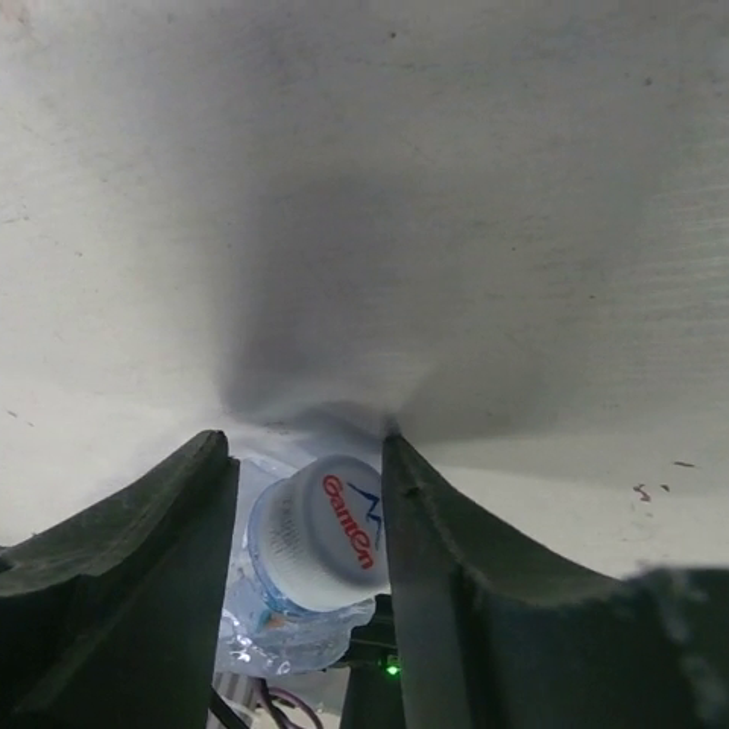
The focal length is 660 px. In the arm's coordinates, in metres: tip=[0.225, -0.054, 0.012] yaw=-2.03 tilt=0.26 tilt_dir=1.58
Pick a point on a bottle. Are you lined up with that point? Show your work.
Bottle: at (309, 562)
Where the gripper would land: (303, 447)
Offset right in the image ≈ 0.008 m
Offset up in the image ≈ 0.002 m
Image right, in the arm's axes = (cos(yaw), sin(yaw)) = (cos(-2.03), sin(-2.03)) = (-0.443, -0.896)
Image up, in the arm's axes = (-sin(yaw), cos(yaw)) = (0.896, -0.443)
Move = offset right × image right + offset up × image up = 0.008 × (-0.443, -0.896) + 0.002 × (0.896, -0.443) = (-0.002, -0.008) m
Target = tip + move = (0.225, -0.054) + (-0.002, -0.008) = (0.223, -0.062) m
Distance to move = √((-0.002)² + (-0.008)²) = 0.008 m
Lined up (within 0.02 m)? 0.008 < 0.02, so yes
